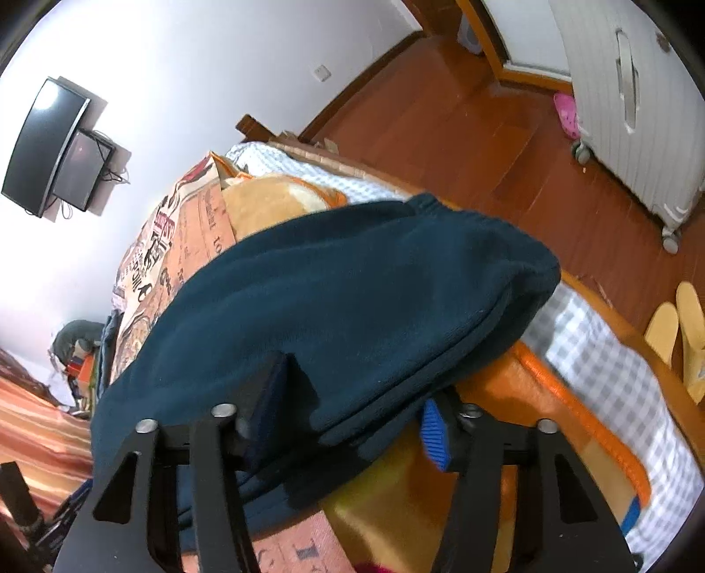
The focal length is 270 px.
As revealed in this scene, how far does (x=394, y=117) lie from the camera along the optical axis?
104.2 centimetres

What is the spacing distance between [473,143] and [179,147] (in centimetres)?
141.3

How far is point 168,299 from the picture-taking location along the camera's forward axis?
0.840 ft

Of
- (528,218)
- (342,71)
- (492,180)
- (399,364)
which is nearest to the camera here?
(399,364)

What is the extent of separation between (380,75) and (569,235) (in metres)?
1.53

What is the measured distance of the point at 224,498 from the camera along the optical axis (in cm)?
3.9

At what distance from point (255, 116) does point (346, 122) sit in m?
0.52

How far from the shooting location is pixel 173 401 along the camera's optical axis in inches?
4.97

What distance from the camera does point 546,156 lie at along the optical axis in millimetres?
543

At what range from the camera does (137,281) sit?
23.46 inches

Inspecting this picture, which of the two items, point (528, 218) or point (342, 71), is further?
point (342, 71)

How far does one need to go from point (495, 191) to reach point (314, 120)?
124.2 centimetres

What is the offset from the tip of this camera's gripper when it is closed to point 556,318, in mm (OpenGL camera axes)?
(136, 20, -7)

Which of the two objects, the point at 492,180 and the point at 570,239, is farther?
the point at 492,180

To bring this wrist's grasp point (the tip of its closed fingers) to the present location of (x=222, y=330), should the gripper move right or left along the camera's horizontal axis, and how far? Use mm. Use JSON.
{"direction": "left", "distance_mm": 66}

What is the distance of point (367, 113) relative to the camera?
3.914ft

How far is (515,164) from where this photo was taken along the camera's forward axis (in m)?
0.61

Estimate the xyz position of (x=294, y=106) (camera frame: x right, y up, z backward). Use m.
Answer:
(-0.297, 1.098, -1.309)

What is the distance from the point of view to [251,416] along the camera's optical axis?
0.221 feet

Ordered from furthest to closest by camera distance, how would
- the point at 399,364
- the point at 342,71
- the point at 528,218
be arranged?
the point at 342,71, the point at 528,218, the point at 399,364

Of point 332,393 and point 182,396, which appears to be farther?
point 182,396

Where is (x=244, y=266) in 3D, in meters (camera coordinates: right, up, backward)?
(-0.062, 0.016, -0.159)

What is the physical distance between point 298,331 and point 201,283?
9.6cm

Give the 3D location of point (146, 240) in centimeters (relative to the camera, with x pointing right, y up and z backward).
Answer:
(-57.2, 15.1, -62.4)

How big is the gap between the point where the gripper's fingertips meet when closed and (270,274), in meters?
0.07

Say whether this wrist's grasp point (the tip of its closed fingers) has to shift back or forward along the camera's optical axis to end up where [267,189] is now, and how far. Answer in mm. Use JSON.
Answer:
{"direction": "forward", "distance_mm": 134}

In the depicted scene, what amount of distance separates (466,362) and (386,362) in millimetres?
32
